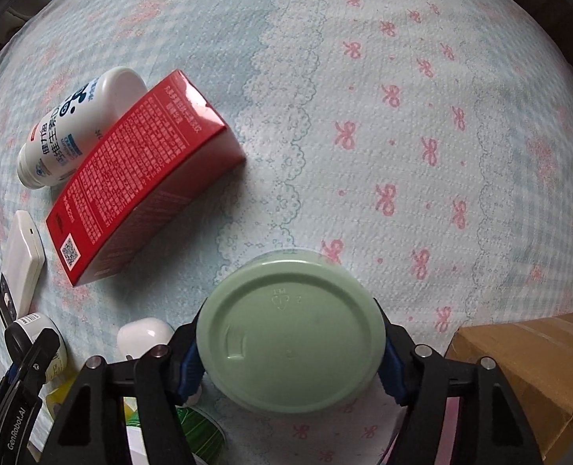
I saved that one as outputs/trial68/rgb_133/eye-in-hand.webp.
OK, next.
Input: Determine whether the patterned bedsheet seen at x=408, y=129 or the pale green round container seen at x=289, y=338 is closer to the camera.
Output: pale green round container
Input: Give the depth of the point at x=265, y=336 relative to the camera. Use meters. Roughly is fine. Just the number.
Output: 0.08
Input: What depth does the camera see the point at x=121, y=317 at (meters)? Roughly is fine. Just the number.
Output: 0.12
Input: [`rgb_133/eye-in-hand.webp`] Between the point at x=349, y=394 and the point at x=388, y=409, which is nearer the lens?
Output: point at x=349, y=394
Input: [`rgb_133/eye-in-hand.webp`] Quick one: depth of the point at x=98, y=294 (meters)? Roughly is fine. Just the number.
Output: 0.12
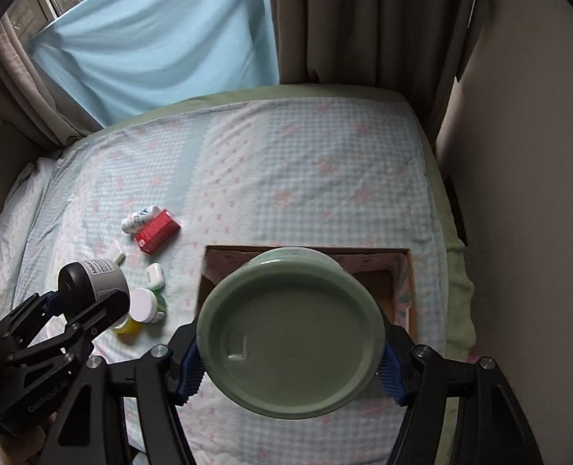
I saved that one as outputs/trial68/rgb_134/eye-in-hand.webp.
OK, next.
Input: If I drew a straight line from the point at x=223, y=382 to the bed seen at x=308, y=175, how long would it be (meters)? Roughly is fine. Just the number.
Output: 0.48
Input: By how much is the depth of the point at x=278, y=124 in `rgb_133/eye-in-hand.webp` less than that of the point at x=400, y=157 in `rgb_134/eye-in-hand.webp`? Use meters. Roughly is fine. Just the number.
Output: 0.39
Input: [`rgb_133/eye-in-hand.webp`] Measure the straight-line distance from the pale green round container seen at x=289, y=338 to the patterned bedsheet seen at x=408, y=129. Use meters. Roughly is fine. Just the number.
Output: 0.12
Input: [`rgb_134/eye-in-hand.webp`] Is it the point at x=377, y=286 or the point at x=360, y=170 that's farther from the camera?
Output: point at x=360, y=170
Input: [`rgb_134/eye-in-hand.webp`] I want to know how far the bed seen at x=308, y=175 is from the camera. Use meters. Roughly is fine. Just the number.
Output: 0.51
